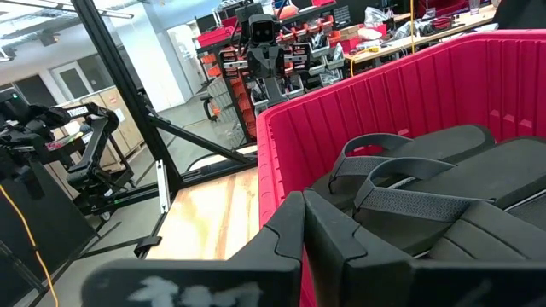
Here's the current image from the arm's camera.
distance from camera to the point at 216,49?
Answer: roughly 256.0 centimetres
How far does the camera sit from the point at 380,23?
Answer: roughly 257.7 centimetres
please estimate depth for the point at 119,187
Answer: roughly 88.1 centimetres
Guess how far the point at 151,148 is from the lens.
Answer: roughly 76.4 centimetres
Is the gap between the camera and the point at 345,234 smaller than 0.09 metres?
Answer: yep
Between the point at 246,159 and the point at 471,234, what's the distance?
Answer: roughly 60.9 centimetres
